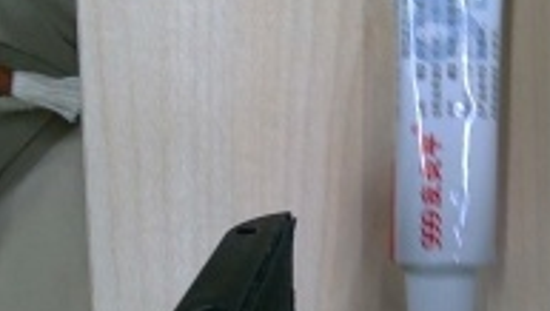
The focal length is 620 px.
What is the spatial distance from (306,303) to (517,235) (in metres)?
0.051

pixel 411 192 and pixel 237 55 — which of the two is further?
pixel 237 55

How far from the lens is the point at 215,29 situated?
14.8 centimetres

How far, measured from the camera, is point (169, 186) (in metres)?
0.148

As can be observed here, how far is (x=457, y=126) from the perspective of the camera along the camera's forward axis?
11.9 centimetres

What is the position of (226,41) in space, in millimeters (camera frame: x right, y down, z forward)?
(-10, -26, 147)

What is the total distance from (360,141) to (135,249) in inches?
2.29

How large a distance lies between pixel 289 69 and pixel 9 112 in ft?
0.488

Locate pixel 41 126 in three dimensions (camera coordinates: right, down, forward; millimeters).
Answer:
(-90, -10, 261)

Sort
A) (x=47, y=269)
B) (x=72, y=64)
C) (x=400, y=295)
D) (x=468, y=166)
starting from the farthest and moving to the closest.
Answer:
(x=72, y=64)
(x=47, y=269)
(x=400, y=295)
(x=468, y=166)

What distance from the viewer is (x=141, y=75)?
0.150 meters

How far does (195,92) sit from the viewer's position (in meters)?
0.148

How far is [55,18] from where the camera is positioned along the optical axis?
261 millimetres

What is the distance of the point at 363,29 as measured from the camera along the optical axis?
142 millimetres

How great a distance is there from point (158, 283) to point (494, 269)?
3.08 inches

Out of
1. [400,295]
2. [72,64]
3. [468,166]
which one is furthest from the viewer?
[72,64]

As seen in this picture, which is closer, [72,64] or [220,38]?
[220,38]

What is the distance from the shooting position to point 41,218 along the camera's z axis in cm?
24.4

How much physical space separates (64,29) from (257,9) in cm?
14.0

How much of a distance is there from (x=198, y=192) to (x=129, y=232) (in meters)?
0.019

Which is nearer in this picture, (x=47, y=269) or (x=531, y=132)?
(x=531, y=132)

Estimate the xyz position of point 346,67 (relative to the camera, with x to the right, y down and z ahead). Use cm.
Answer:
(1.7, -2.0, 14.3)

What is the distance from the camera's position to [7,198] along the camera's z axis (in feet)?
0.815
